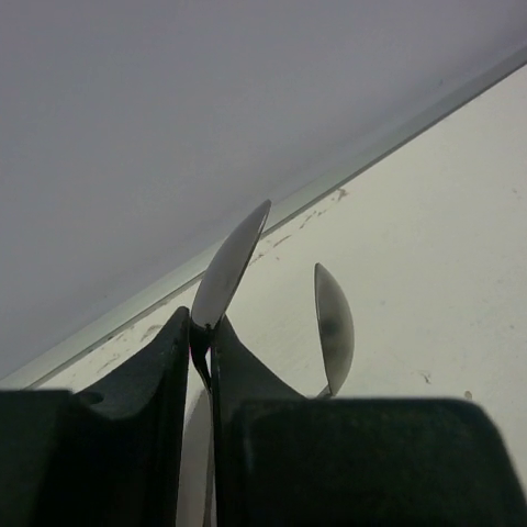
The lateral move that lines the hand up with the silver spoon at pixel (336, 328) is 0.10 metres right.
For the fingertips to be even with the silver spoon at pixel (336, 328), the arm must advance 0.11 metres.
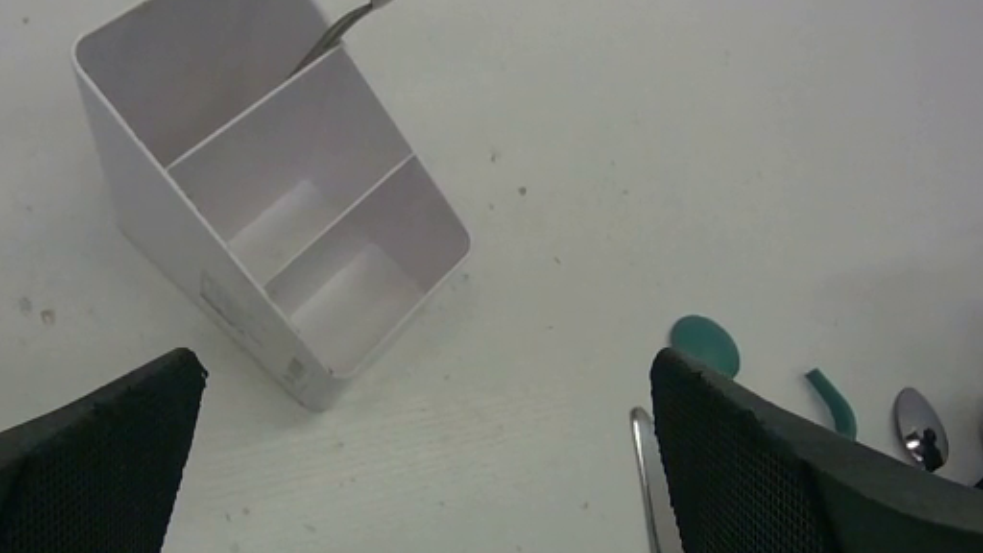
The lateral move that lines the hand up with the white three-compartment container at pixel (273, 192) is 0.08 metres left.
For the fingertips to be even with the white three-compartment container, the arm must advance 0.20 metres.
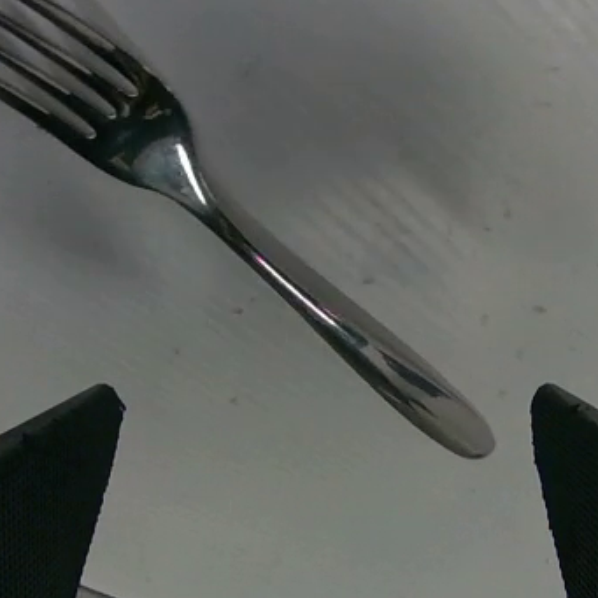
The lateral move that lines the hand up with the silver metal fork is 0.04 metres left.
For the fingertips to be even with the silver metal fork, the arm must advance 0.05 metres.
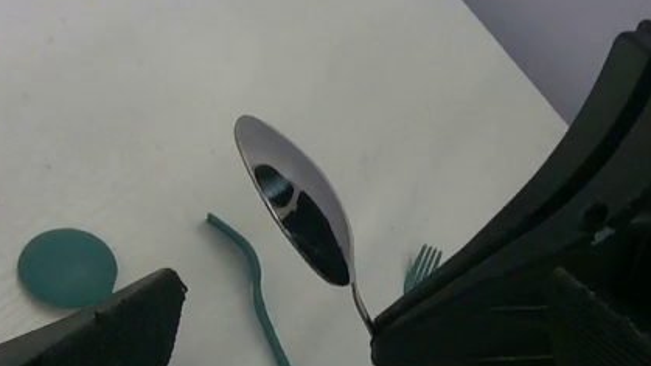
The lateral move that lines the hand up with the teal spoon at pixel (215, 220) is 0.09 metres left.
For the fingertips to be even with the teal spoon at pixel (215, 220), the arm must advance 0.15 metres.
